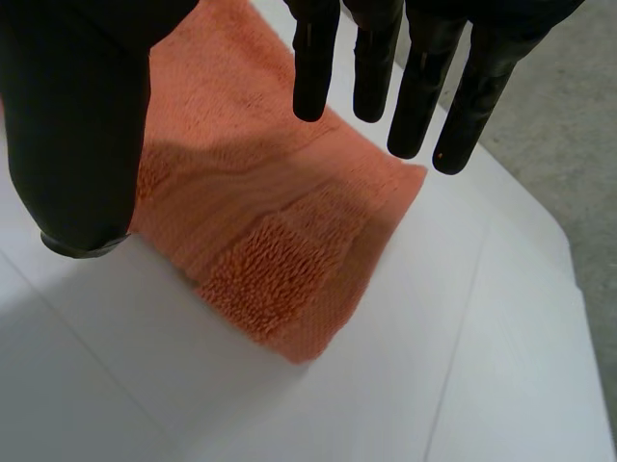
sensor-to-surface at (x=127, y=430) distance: 4.0 inches
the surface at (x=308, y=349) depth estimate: 5.7 inches
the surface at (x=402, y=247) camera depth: 9.2 inches
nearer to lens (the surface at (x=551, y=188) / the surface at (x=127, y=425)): the surface at (x=127, y=425)
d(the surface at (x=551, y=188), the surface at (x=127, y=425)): 22.7 inches
